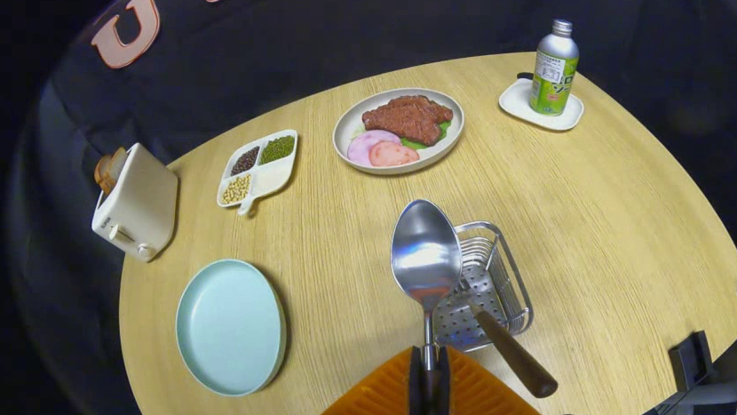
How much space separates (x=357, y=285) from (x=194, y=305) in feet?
0.898

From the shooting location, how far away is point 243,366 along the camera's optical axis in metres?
0.299

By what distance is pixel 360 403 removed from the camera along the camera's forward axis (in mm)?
83

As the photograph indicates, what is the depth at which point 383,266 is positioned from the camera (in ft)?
1.094

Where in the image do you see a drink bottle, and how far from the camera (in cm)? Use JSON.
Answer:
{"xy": [556, 67], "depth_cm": 28.9}

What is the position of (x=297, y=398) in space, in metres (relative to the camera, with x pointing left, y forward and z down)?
(0.100, 0.265, 0.249)

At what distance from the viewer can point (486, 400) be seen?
76mm

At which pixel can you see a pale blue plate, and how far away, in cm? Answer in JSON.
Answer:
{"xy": [230, 326], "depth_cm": 34.0}

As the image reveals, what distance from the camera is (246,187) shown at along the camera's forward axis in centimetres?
48.0

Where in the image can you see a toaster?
(135, 203)

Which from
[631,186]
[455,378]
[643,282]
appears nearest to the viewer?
[455,378]

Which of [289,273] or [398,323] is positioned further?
[289,273]

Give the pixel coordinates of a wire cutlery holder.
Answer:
(487,283)

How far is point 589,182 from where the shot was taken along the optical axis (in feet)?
0.998

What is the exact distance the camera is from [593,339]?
0.670ft

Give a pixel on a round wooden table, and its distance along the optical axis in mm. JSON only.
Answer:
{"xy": [610, 239], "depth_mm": 257}

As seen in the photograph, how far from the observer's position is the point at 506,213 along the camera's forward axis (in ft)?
1.053

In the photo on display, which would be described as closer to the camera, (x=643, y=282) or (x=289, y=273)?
(x=643, y=282)

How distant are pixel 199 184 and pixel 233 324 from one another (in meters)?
0.388

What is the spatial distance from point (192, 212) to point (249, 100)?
1.262 feet

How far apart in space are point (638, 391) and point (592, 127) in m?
0.446

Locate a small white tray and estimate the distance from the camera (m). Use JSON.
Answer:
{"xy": [564, 122], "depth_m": 0.362}

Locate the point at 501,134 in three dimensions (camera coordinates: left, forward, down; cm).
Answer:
(-19.2, 39.1, -13.0)
